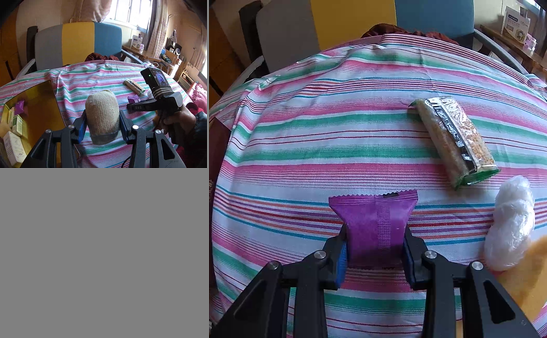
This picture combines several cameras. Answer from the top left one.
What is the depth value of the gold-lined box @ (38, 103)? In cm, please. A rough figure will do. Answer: 23 cm
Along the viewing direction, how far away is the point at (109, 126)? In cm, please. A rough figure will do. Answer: 9 cm
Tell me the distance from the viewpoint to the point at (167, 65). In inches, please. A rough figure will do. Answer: 50 in
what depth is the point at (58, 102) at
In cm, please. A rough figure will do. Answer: 25 cm
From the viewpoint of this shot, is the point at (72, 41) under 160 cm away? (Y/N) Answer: Y
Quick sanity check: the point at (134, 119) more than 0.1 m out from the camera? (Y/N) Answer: Y
